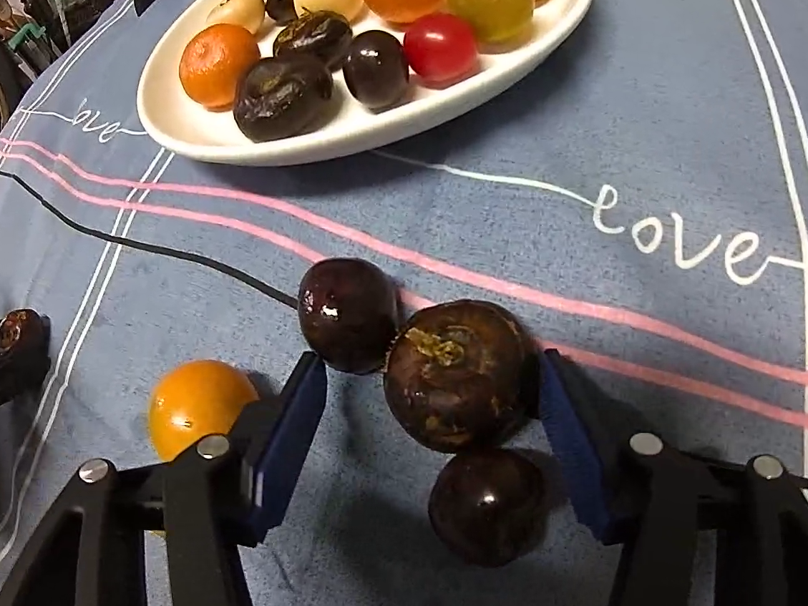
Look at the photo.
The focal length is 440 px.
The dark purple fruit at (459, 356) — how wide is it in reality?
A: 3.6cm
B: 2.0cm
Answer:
A
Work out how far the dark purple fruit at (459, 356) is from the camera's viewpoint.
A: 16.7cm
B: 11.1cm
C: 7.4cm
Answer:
B
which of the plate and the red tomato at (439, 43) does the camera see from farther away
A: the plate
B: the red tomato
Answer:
A
